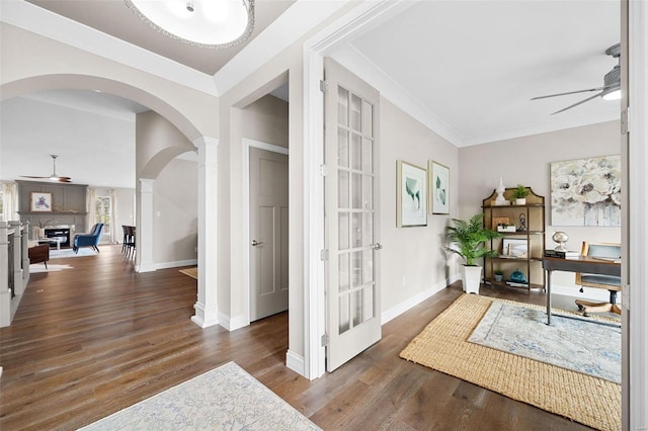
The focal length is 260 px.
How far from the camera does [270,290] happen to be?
3260 millimetres

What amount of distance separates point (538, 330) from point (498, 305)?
80 cm

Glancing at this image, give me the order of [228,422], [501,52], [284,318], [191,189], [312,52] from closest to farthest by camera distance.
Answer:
1. [228,422]
2. [312,52]
3. [501,52]
4. [284,318]
5. [191,189]

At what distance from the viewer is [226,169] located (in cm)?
287

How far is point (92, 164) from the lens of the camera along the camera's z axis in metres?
8.06

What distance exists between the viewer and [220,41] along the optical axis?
128 cm

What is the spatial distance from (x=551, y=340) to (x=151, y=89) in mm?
4485

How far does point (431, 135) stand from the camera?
4.06 meters

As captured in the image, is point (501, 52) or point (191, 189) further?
point (191, 189)

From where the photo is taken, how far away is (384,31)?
219 centimetres

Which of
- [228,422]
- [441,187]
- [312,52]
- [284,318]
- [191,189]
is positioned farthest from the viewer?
[191,189]

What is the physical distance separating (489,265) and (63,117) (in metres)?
8.21

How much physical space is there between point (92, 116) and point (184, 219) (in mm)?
2728

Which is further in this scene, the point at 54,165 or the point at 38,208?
the point at 38,208

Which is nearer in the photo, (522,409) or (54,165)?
(522,409)

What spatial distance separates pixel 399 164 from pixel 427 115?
1.17 meters

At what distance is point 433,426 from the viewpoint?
153cm

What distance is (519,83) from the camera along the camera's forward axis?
3020 millimetres

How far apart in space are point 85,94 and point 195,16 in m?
4.27

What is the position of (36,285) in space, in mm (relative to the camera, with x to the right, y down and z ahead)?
(-4809, 1179, 4434)

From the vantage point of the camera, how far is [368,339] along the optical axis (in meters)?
2.41

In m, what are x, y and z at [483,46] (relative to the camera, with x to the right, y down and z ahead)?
(1.43, -1.52, 2.37)

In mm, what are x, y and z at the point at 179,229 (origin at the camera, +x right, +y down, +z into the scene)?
(-3574, 339, 6555)
